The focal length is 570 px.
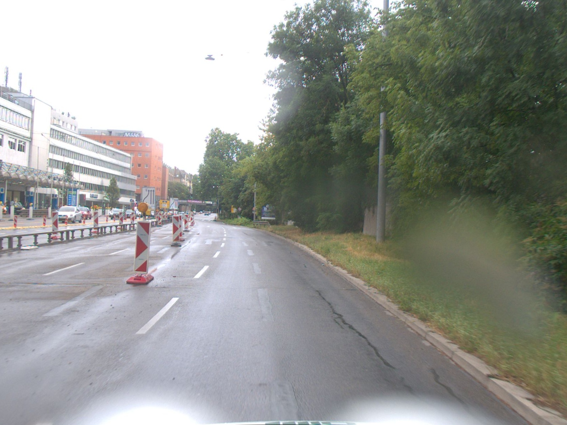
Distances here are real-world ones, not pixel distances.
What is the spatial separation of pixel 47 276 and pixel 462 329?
1015cm

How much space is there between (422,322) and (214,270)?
27.2 ft

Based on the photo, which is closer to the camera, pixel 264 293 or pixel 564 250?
pixel 564 250

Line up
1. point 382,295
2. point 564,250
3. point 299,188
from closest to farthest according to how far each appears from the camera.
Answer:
point 564,250 → point 382,295 → point 299,188

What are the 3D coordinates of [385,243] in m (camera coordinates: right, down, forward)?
(4.12, 1.20, 23.21)

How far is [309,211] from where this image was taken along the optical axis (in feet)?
121

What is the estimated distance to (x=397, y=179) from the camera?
20.1 meters

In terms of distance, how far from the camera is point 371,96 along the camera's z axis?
68.3ft

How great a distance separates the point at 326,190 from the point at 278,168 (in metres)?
7.51

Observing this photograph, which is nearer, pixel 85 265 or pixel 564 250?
pixel 564 250

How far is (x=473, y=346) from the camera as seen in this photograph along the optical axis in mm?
6418

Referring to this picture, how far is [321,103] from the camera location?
3153 centimetres

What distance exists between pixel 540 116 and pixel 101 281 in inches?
379

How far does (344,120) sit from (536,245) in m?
20.5

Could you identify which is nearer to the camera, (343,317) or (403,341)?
(403,341)

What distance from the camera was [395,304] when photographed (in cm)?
943

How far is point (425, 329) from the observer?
7514 mm

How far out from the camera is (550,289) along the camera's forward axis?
833cm

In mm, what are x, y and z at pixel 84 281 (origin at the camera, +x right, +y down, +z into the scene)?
(-4381, 1445, 12579)

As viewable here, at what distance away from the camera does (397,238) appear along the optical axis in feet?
76.4

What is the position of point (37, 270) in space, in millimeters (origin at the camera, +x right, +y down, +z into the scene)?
(-6357, 1415, 14762)

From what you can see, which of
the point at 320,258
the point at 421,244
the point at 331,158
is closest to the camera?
the point at 320,258

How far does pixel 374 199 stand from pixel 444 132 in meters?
16.2
